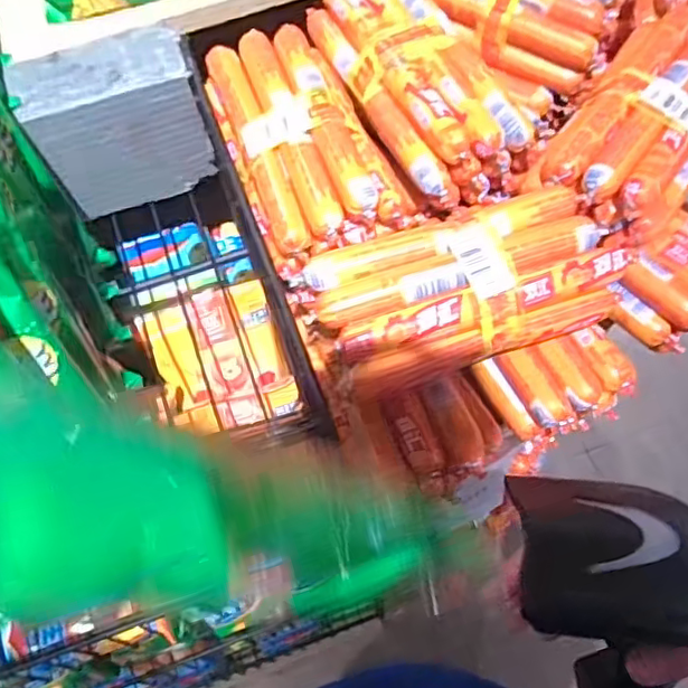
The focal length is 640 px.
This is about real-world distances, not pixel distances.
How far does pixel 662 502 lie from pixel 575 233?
5.78 inches

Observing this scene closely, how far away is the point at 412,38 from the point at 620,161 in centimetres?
15.2

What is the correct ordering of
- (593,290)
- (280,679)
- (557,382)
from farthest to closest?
1. (280,679)
2. (557,382)
3. (593,290)

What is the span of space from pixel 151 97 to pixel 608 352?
1.075 ft

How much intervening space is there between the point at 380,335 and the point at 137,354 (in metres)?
0.291

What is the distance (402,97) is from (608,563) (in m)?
0.293

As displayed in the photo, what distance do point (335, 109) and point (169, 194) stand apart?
0.580 ft

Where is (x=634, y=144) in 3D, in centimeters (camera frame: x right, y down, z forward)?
(16.3, -10.9, 36.5)

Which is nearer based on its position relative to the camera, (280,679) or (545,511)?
(545,511)

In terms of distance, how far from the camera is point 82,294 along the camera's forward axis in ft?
1.403

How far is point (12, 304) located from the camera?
11.85 inches

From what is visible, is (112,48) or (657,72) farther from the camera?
(112,48)

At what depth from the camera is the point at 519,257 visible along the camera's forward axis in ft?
1.090

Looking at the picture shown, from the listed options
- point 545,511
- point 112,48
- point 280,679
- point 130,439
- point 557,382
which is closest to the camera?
point 130,439

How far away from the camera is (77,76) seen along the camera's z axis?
1.413 feet

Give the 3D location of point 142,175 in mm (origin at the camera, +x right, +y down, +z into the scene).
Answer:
(-145, -118, 489)

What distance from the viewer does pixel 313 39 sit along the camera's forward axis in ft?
1.460

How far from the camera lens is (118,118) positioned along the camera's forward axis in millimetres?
441

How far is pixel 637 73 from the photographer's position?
0.385m

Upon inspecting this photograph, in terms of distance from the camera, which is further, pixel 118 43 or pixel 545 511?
pixel 118 43

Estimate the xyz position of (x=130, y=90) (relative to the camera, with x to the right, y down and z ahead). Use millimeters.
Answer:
(-133, -156, 431)

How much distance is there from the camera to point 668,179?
1.161 ft

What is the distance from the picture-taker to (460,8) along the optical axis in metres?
0.467
